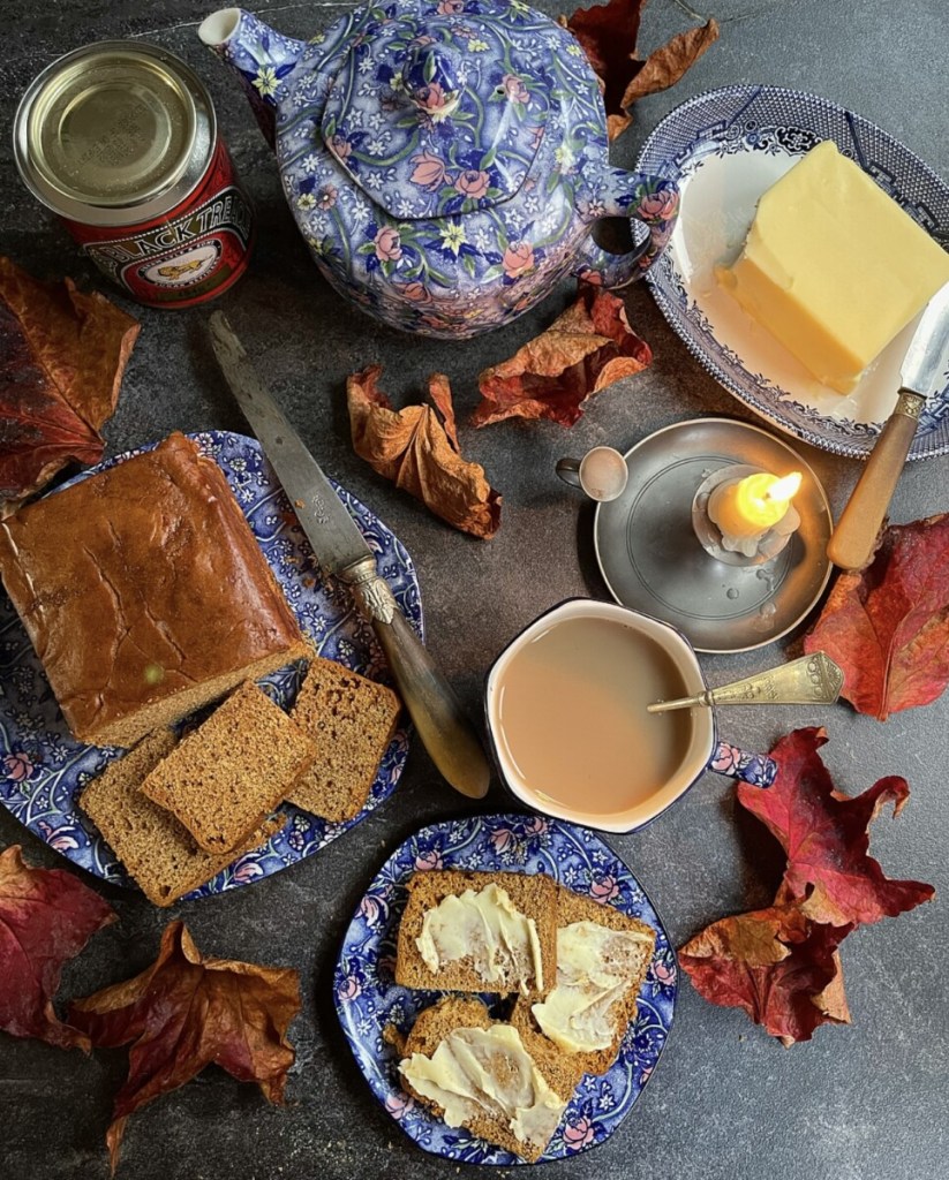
If I'm looking through this camera, how far away is the open treacle tin at <137, 171>? (in cm) 61.9 cm
Between the candle holder drip tray at <679, 557> and the white ceramic teacup at <565, 733>, what's the distance? (in cm) 10.6 cm
Estimate depth: the candle holder drip tray at <679, 557>. (in cm) 71.5 cm
Please give distance of the point at <411, 688> from the bread knife at <355, 574>. (in cm) 5.4 cm
